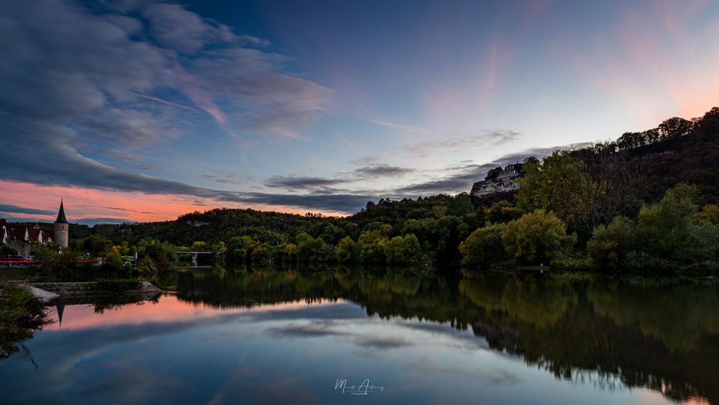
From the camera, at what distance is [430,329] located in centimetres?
1734

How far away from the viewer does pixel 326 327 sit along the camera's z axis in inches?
701

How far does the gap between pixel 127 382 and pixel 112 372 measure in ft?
3.76

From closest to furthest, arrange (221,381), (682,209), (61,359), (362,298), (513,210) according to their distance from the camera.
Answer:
1. (221,381)
2. (61,359)
3. (362,298)
4. (682,209)
5. (513,210)

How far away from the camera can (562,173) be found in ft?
185

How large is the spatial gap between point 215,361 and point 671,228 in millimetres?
42944

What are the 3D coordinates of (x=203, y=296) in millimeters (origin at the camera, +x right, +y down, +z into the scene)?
(-10513, 6284, 29344)

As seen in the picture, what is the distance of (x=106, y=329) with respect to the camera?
56.1 feet

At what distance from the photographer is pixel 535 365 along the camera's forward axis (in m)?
12.0

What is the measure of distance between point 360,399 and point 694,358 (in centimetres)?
961

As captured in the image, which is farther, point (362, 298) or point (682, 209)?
point (682, 209)

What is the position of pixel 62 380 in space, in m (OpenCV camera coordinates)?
(-7.41, 4.43, 10.88)

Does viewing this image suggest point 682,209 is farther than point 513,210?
No

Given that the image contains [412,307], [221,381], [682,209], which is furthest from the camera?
[682,209]

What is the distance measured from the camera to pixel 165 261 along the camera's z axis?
57.9 m

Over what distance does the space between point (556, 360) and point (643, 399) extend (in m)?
3.14

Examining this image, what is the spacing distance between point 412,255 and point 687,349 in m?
55.0

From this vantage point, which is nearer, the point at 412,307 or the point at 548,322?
the point at 548,322

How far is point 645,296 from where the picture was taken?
80.1ft

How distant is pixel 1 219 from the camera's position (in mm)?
47406

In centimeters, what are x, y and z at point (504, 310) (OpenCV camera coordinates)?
(699, 520, 2105)

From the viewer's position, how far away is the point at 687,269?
3750cm

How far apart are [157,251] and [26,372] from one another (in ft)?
158
